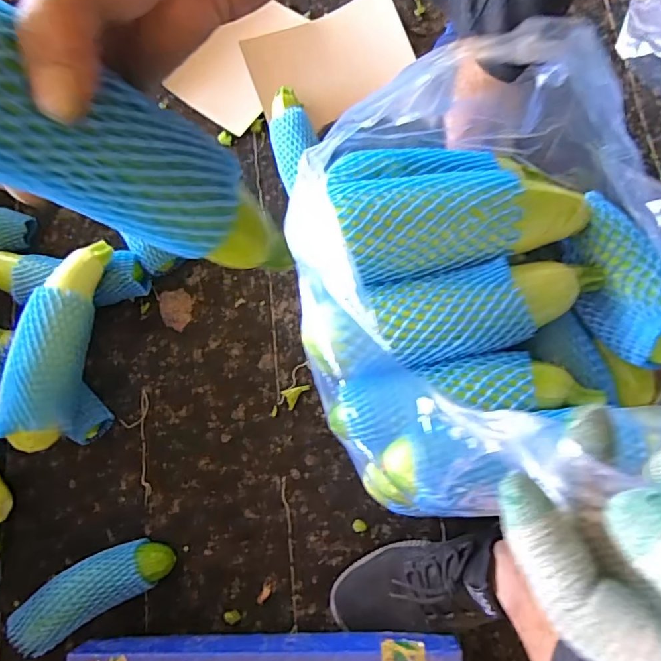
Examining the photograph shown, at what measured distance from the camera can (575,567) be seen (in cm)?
17.0

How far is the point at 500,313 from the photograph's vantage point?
0.41 meters

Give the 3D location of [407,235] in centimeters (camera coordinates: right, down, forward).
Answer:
(6.2, -7.7, 40.8)

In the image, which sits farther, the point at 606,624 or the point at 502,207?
the point at 502,207

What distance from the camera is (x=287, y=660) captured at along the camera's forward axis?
0.50 m

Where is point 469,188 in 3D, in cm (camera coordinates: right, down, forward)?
(11.4, -11.7, 41.4)

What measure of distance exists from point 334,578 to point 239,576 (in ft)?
0.38

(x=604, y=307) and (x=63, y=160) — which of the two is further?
(x=604, y=307)

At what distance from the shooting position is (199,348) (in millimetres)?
675

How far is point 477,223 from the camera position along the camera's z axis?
0.41 m

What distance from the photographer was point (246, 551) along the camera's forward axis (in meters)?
0.61

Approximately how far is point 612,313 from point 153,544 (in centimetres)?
54.9

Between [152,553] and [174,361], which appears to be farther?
[174,361]

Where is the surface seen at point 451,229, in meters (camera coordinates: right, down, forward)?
(0.098, -0.082, 0.407)

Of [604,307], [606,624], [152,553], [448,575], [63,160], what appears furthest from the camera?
[152,553]

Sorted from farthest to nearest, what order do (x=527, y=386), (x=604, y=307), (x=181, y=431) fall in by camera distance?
(x=181, y=431)
(x=604, y=307)
(x=527, y=386)

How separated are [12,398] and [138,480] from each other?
0.595ft

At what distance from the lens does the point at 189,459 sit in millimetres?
641

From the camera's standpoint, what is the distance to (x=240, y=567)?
61.4 centimetres

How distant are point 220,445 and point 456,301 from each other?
37.8 centimetres

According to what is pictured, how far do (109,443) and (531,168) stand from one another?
0.59 meters

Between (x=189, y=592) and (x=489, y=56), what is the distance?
625mm

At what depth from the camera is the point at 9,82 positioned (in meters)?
0.22
